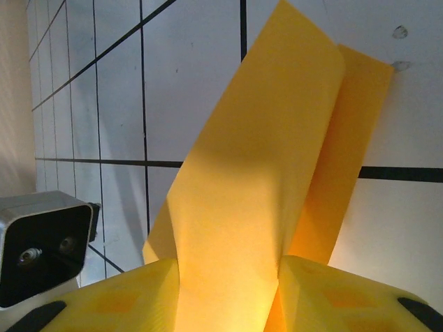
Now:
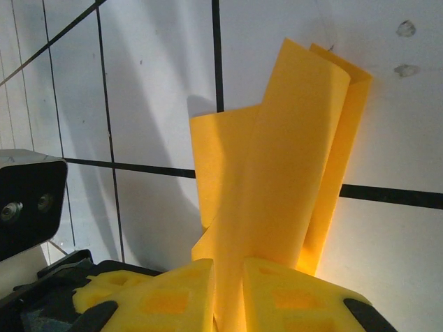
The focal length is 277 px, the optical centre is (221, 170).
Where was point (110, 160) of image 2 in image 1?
[143, 159]
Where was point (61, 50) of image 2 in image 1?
[105, 65]
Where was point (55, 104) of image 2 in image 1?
[97, 111]
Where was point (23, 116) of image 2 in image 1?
[66, 125]
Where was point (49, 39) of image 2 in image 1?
[96, 55]
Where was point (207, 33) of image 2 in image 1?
[236, 44]
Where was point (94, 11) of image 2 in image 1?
[139, 30]
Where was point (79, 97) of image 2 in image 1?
[119, 104]
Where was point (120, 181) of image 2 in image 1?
[151, 178]
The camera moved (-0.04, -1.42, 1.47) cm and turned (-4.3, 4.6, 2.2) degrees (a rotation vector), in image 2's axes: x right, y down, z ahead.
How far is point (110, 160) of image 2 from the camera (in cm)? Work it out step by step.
Same point in image 1: (143, 159)
Lens distortion: small
Corrected for the turn = (143, 159) rotated by (4.3, -4.6, -2.2) degrees = (117, 141)
Shift in y = 141 - 160 = -19 px
Pixels from centre = 141 - 170 = -29 px
Depth = (focal length * move down - pixels from centre * move ahead) / shift = (277 * (-1.42) - (-29) * 1.47) / (-19) = (-393.34 - (-42.63)) / (-19) = -350.71 / (-19) = 18.5 cm
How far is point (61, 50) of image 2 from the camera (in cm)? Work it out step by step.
Same point in image 1: (105, 65)
Lens distortion: small
Corrected for the turn = (105, 65) rotated by (4.3, -4.6, -2.2) degrees = (69, 41)
Shift in y = 41 - 50 = -9 px, too small to triangulate
Estimated depth ~ 21.8 cm
